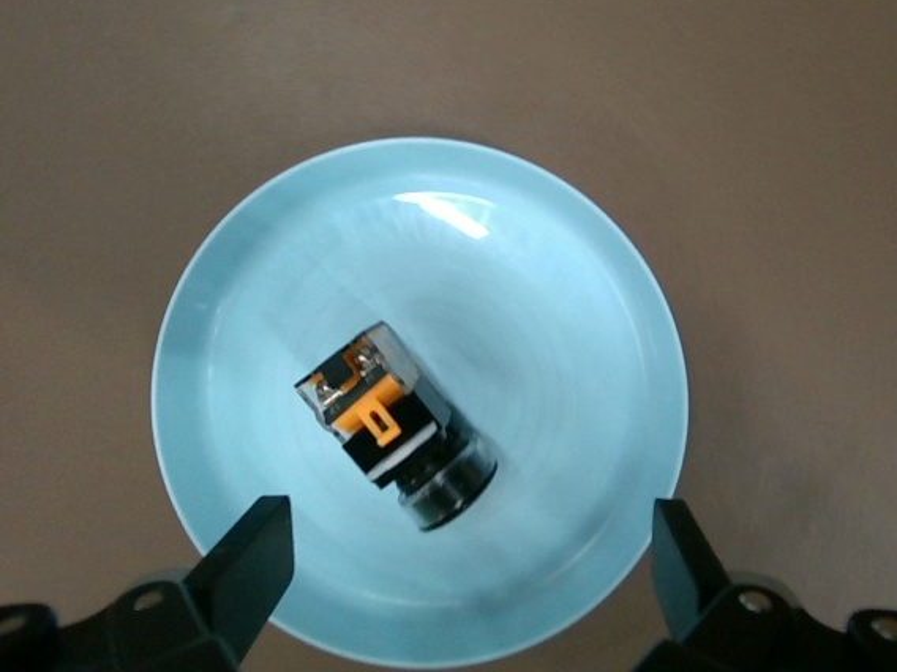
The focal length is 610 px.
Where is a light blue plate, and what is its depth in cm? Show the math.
Position in the image: (528, 305)
Edge pixels: (229, 213), (612, 587)
Span in pixels = sqrt((612 - 229)**2 + (587 - 213)**2) = 535 px
Physical span ~ 18.7 cm
Distance from the camera = focal length * physical span / span in pixels = 610 * 18.7 / 535 = 21.3 cm
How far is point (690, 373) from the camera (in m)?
0.23
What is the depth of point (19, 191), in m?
0.23
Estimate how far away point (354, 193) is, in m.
0.22
